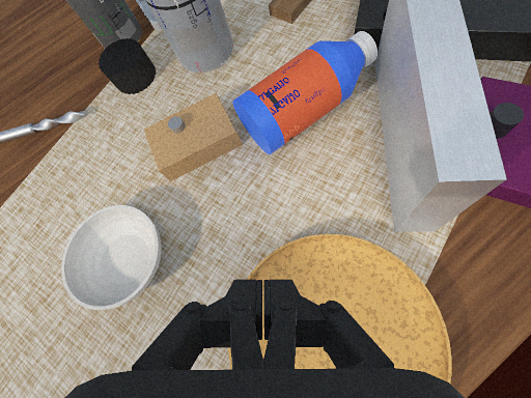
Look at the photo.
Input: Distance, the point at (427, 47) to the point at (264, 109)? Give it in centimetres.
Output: about 11.7 cm
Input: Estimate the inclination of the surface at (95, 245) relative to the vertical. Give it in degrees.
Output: about 56°
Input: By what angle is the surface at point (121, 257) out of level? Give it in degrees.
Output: about 0°
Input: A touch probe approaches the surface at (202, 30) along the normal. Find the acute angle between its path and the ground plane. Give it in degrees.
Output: about 0°
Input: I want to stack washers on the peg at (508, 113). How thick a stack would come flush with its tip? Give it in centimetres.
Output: about 1.9 cm
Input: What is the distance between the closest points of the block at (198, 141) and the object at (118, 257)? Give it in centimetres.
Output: about 3.9 cm
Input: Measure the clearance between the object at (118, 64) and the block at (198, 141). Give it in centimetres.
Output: about 7.4 cm
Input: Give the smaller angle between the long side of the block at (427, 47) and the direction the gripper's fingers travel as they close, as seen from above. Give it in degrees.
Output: about 88°
